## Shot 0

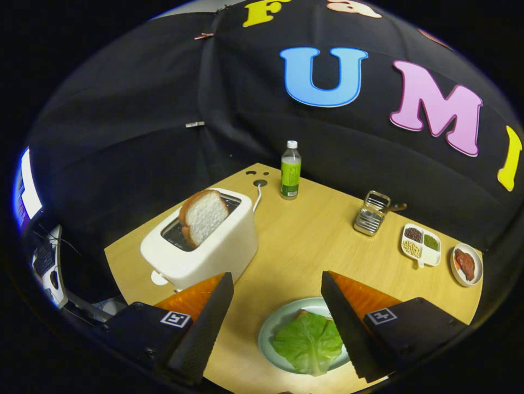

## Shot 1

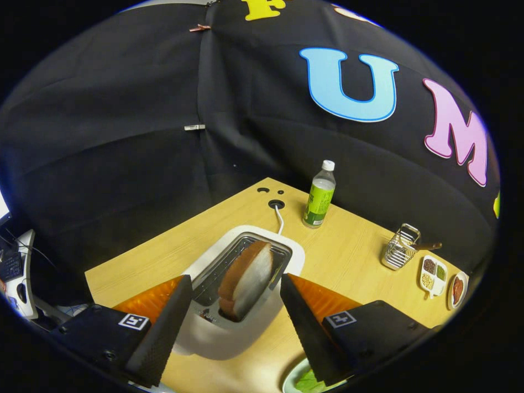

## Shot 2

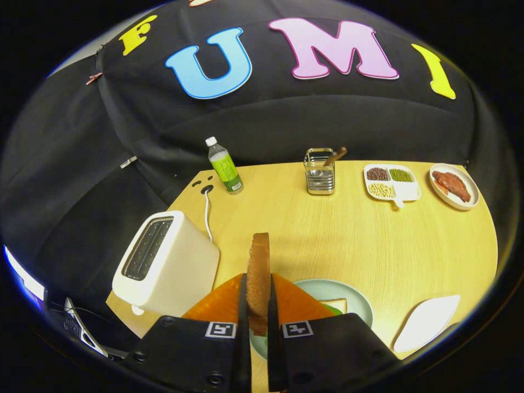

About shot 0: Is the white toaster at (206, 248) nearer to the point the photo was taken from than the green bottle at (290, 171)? yep
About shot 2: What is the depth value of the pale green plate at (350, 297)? about 22.3 centimeters
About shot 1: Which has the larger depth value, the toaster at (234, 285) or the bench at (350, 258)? the bench
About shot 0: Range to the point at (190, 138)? about 88.7 centimeters
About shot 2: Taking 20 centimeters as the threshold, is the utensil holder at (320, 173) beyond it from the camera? yep
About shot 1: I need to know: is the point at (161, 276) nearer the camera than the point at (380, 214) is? yep
